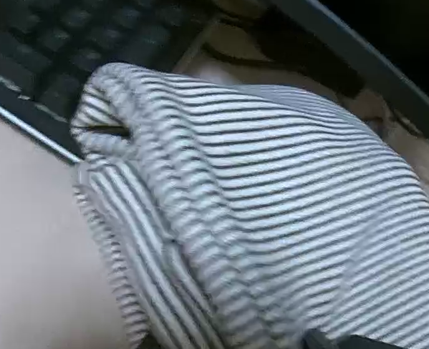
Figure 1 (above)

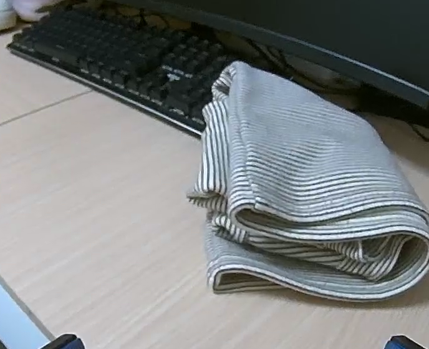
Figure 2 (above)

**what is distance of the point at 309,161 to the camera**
32.4 cm.

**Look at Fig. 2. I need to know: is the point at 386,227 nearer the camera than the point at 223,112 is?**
Yes.

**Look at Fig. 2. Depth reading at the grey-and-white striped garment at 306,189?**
30.6 cm.

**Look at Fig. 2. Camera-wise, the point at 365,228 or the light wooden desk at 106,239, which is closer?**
The point at 365,228.

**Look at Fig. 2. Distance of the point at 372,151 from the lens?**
33.2 cm.

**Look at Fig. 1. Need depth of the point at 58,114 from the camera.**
19.6 cm.

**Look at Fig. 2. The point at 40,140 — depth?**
45.4 cm.

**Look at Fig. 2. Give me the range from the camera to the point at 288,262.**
31.4 cm.

